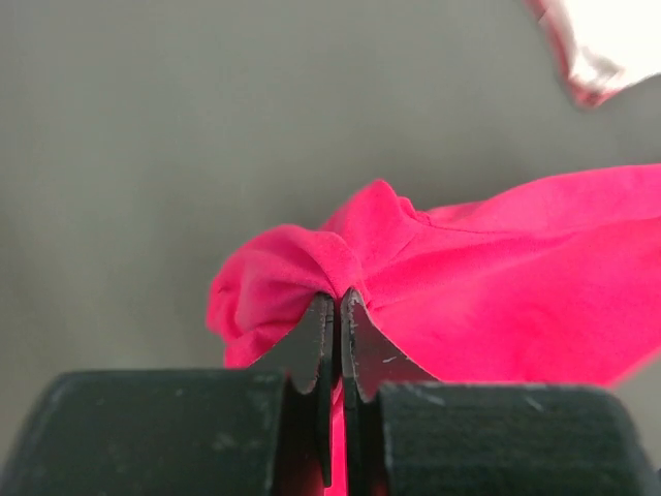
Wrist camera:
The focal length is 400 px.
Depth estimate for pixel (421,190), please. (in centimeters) about 43.0 cm
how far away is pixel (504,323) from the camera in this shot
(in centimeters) about 26.8 cm
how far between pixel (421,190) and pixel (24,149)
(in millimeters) about 368 mm
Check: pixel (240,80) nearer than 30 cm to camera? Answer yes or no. no
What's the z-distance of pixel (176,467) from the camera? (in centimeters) about 3.0 cm
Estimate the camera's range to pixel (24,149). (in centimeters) about 33.7 cm
